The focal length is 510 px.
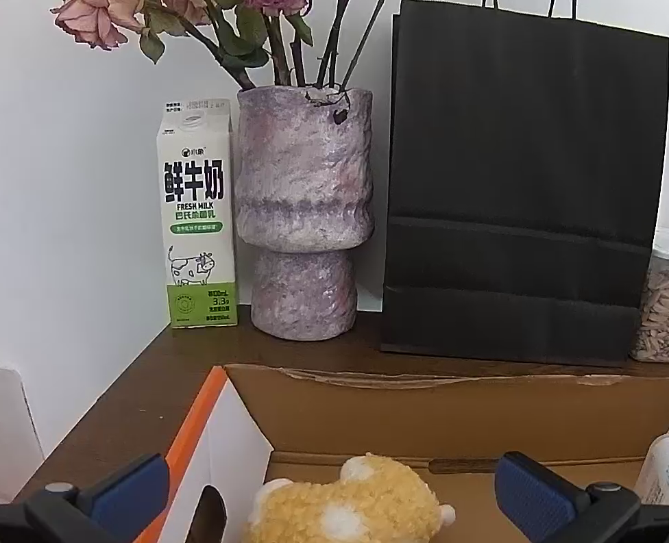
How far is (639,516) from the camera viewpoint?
7.8 centimetres

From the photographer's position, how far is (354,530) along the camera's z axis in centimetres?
19.6

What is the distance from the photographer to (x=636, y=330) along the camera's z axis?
0.46m

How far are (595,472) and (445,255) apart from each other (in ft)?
0.75

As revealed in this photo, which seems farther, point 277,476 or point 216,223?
point 216,223

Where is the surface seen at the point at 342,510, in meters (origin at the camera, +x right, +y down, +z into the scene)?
(0.003, 0.103, 0.204)

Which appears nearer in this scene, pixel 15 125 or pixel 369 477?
pixel 369 477

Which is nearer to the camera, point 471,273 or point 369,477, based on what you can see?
point 369,477

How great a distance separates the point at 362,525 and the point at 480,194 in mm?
319

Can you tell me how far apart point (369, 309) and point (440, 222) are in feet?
0.51

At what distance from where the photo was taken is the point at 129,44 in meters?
0.54

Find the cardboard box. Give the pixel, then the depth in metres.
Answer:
(461,400), 0.300 metres

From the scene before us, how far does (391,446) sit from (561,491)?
22.5 cm

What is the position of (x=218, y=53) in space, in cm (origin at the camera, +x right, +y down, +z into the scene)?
(-10.0, -19.3, 41.2)

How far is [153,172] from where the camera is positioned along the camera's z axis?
581 mm

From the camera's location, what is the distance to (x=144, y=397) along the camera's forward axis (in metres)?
0.40

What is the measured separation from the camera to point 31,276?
2.136 feet

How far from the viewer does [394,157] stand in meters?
0.44
